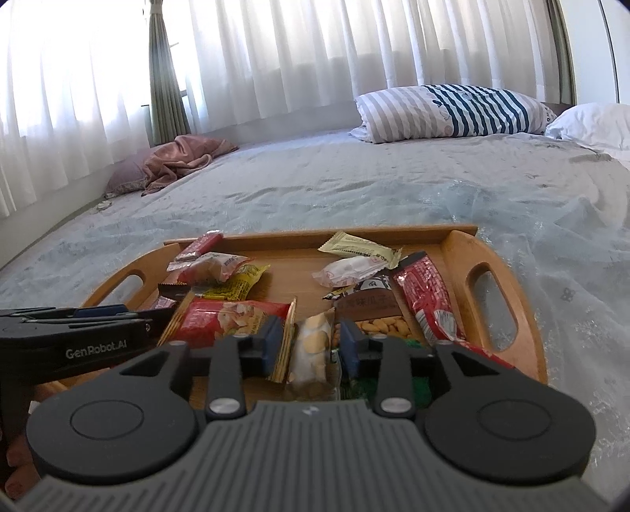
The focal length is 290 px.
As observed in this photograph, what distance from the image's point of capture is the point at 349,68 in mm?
1301

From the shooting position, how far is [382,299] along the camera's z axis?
199 mm

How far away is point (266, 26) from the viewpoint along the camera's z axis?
1.234 m

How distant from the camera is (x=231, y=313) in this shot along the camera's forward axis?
0.179 meters

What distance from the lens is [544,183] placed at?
42.9cm

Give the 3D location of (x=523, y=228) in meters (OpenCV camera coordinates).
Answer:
(0.211, -0.022, 0.238)

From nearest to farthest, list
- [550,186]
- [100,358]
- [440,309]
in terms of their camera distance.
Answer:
[100,358], [440,309], [550,186]

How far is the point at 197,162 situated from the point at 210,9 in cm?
102.7

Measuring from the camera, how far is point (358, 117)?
1.426 m

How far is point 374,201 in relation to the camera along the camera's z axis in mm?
424

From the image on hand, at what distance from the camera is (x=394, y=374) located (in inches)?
2.78

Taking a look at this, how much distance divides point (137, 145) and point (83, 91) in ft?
1.446

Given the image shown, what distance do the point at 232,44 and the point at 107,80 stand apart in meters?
0.717

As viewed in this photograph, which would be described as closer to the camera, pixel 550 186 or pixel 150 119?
pixel 550 186

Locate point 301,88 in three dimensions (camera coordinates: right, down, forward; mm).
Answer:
(-59, -860, 1396)

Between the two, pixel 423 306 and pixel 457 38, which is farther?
pixel 457 38

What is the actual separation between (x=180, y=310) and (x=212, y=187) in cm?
62.0

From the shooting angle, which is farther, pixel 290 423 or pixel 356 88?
pixel 356 88

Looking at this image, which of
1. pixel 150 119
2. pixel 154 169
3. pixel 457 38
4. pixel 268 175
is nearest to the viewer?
pixel 268 175

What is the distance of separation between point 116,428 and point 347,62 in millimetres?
1615

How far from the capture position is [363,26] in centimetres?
116.6

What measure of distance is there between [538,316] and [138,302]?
1.180 ft

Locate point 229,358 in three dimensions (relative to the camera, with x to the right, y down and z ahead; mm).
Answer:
(-24, 31, 78)
